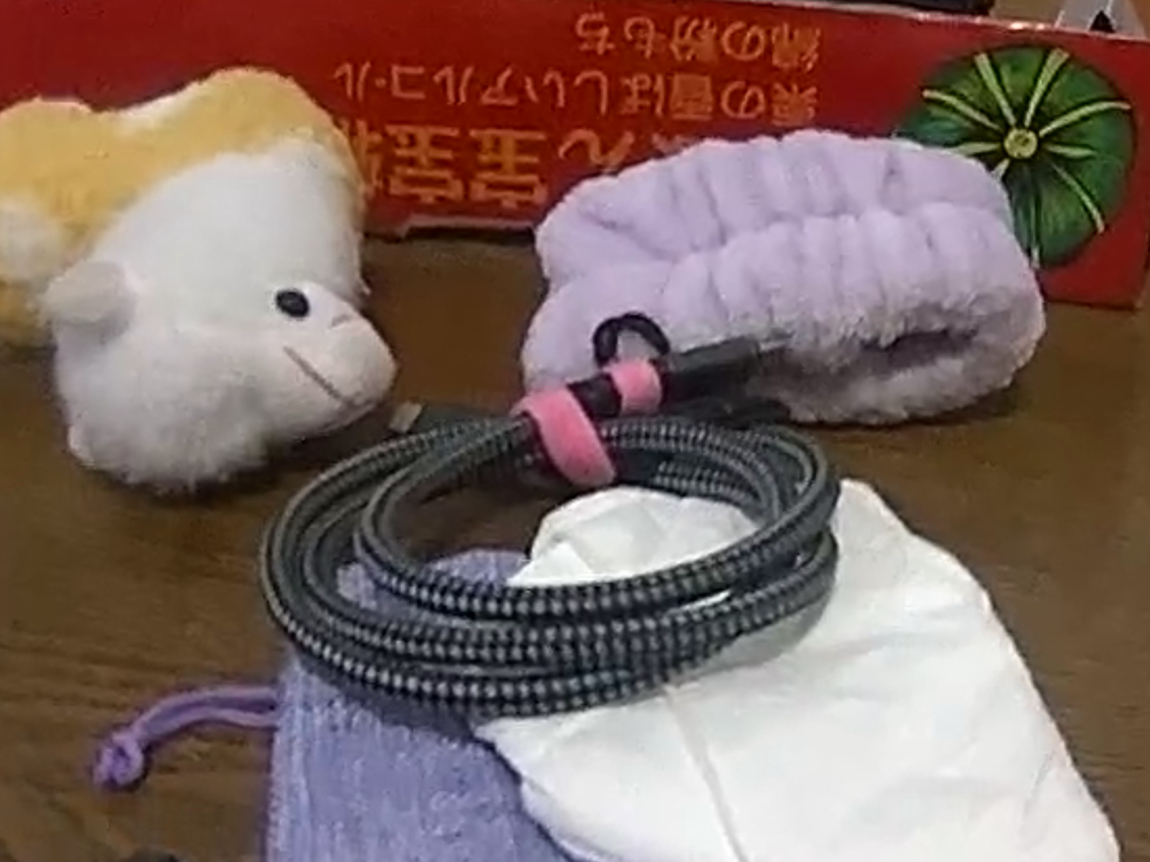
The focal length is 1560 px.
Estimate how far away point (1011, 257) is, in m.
0.30
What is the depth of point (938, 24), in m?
0.35
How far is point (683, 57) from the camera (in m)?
0.36
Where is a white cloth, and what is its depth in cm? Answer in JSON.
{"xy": [871, 775], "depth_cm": 19.6}
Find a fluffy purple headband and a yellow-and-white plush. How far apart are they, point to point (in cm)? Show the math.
Fluffy purple headband: at (871, 257), depth ≈ 29.2 cm
Yellow-and-white plush: at (186, 238), depth ≈ 27.5 cm
Difference in the image plane ≈ 12.8 cm
Depth difference = 29.2 - 27.5 = 1.7 cm
Distance = √(difference in the image plane² + depth difference²) = √(12.8² + 1.7²) = 12.9 cm
